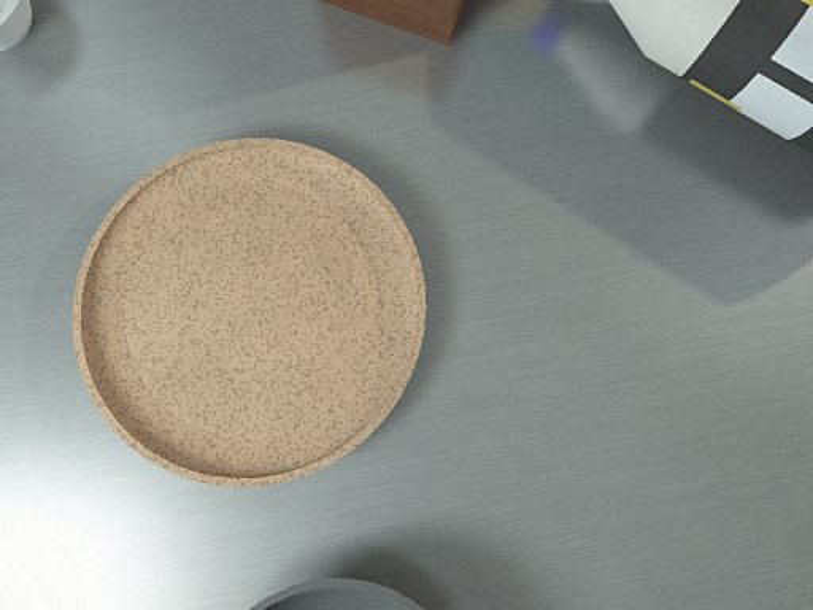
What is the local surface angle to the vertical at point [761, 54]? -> Approx. 37°
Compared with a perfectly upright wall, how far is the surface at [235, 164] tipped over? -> Approx. 69°
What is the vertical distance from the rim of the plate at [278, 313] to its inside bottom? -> Approx. 0.008 m
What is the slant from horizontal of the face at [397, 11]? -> Approx. 90°
